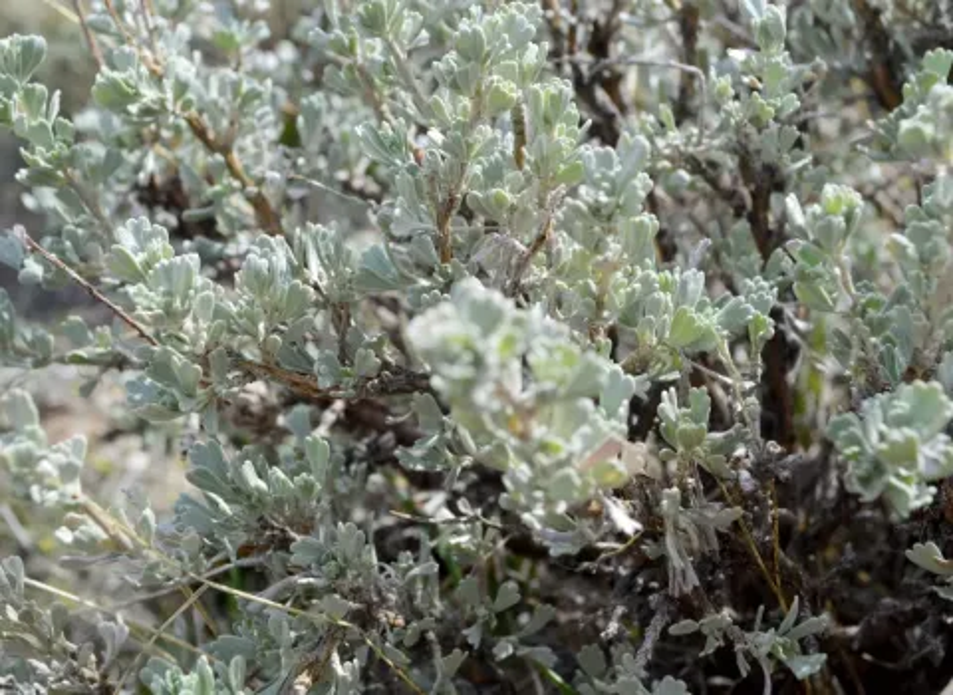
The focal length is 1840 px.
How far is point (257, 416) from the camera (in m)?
0.75
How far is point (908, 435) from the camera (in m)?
0.49
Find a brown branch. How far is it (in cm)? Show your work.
Position in the image: (334, 394)
Opposite edges: (235, 366), (427, 390)
Size in the image = sqrt((427 - 235)**2 + (390 - 366)**2) = 193 px
Actual size ~ 6.4 cm
Distance from the camera = focal length * actual size / size in the image = 1840 * 6.4 / 193 = 61.0 cm
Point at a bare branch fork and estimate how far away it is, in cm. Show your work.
Position in the image: (88, 286)
Opposite edges: (18, 231), (157, 344)
Size in the image = sqrt((157 - 18)**2 + (344 - 231)**2) = 179 px
Actual size ~ 6.1 cm
Distance from the camera = focal length * actual size / size in the image = 1840 * 6.1 / 179 = 62.7 cm
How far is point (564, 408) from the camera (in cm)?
48.4
